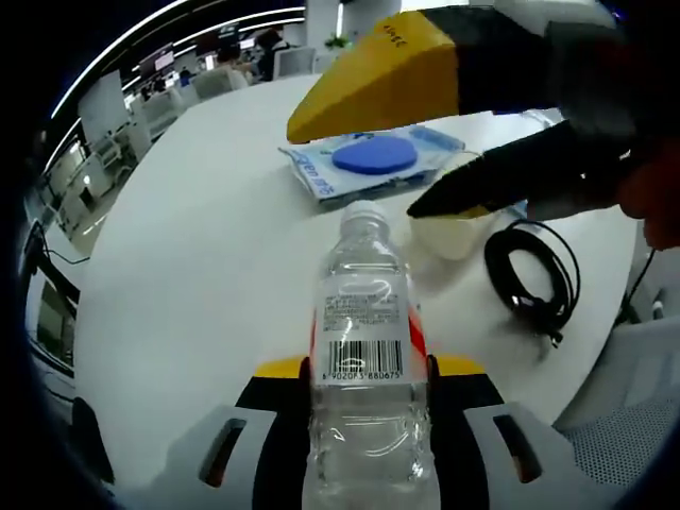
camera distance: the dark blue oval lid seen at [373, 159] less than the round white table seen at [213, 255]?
No

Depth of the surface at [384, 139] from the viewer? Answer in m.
The depth is 0.267m.

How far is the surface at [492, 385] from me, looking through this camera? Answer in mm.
Around 69mm.

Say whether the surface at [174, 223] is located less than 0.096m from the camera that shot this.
No

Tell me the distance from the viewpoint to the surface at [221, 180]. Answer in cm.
Approximately 23.2cm.

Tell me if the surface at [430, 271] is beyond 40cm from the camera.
No

